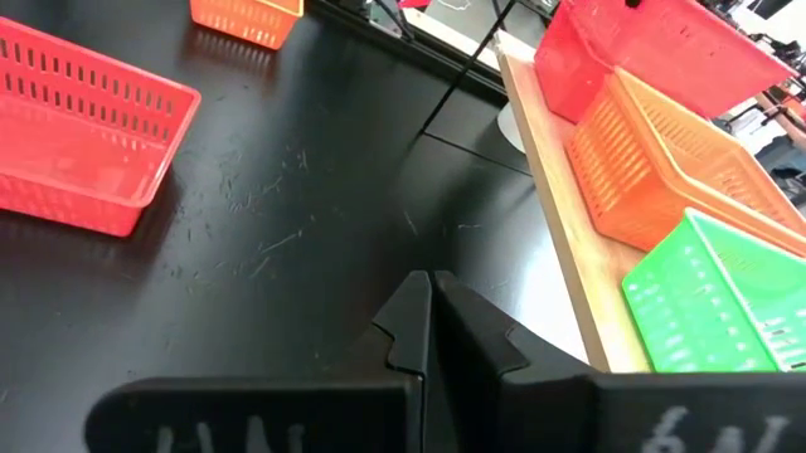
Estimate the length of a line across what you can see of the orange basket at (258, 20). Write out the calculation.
Real size ≈ 9.7 cm
Opposite edges: (200, 24), (294, 24)
Size in pixels = 294 − 200 = 94 px
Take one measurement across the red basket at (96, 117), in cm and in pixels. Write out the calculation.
Real size ≈ 11.4 cm
Opposite edges: (40, 217), (101, 55)
Size in pixels = √((101 − 40)² + (217 − 55)²) = 173 px
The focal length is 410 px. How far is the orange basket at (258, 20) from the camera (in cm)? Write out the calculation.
Distance from the camera = focal length × real size / size in pixels = 410 × 9.7 / 94 = 42.3 cm
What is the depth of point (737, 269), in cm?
23.7
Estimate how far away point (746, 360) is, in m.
0.167
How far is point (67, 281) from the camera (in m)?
0.241
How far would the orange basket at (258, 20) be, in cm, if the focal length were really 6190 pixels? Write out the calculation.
Distance from the camera = focal length × real size / size in pixels = 6190 × 9.7 / 94 = 638.8 cm
